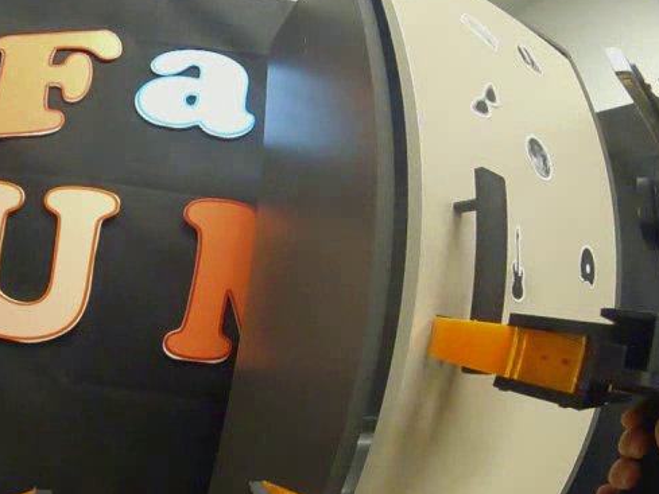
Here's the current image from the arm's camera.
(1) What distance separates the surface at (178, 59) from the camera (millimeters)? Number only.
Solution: 789
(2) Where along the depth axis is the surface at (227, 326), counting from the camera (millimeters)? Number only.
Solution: 687
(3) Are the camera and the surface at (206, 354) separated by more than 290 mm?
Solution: yes
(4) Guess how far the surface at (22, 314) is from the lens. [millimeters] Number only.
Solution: 555
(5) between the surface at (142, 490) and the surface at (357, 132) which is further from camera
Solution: surface at (142, 490)
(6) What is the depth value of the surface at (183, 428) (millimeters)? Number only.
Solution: 634
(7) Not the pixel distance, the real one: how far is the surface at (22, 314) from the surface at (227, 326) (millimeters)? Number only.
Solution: 349
